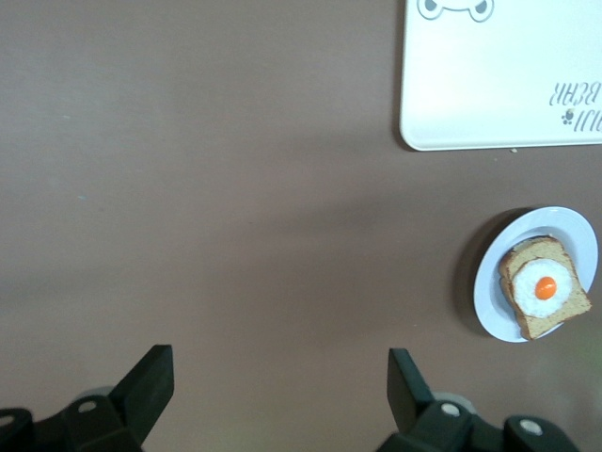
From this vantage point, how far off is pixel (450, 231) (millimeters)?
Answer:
527
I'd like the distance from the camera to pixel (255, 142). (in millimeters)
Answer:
430
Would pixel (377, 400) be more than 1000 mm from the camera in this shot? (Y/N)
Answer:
N.
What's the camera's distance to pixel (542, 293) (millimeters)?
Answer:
538
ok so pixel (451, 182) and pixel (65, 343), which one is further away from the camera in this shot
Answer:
pixel (451, 182)
